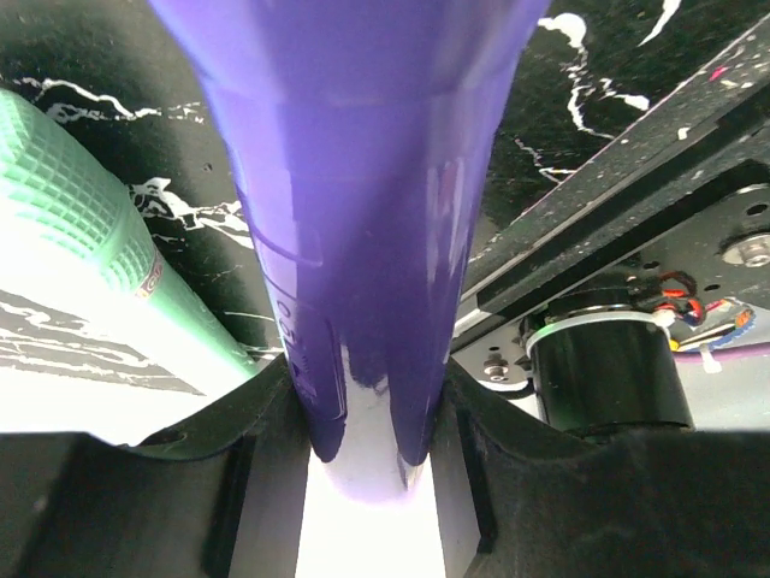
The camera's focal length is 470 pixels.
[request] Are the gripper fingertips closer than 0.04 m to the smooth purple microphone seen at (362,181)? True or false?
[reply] False.
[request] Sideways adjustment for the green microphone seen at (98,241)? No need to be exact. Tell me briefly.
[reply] Looks like 0.08 m to the left.
